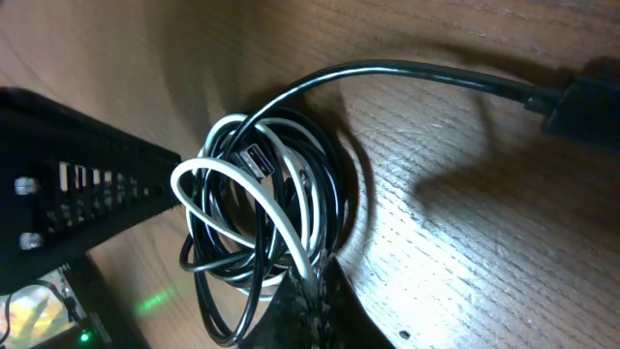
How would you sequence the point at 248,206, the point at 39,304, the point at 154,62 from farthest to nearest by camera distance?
the point at 39,304, the point at 154,62, the point at 248,206

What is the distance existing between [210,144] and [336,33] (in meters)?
0.07

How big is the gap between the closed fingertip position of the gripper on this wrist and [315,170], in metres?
0.04

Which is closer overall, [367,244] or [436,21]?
[436,21]

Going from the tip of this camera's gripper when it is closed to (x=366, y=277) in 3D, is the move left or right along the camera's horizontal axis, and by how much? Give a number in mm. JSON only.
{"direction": "right", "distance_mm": 25}

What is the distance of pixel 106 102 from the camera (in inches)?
10.26

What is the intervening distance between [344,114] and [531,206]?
6.8 centimetres

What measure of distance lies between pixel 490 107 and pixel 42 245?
163 mm

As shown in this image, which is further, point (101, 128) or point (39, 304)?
point (39, 304)

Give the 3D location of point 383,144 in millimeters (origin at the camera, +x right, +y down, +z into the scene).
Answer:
(28, -10, 115)

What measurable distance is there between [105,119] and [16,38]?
0.24m

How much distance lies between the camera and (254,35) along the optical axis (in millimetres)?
143

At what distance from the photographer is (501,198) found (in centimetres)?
9.5

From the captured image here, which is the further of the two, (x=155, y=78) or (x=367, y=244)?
(x=155, y=78)

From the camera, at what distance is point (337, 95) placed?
12.2 centimetres

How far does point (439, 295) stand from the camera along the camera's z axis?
11.4cm

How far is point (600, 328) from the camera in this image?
0.284 feet

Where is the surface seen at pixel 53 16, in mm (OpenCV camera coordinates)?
(-239, -147, 294)

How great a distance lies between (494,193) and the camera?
0.10m

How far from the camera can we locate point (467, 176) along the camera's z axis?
0.327ft

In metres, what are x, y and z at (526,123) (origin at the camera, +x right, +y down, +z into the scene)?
(0.061, -0.014, 0.087)

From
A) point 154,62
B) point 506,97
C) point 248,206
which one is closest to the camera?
point 506,97

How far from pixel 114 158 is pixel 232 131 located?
0.166 ft

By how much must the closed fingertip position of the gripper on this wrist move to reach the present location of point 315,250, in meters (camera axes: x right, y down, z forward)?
(0.003, -0.006, 0.024)

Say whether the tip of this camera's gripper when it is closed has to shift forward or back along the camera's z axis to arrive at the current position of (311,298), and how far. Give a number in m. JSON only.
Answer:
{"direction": "back", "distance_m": 0.022}

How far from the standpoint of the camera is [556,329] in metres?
0.09

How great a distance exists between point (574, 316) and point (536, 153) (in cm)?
4.8
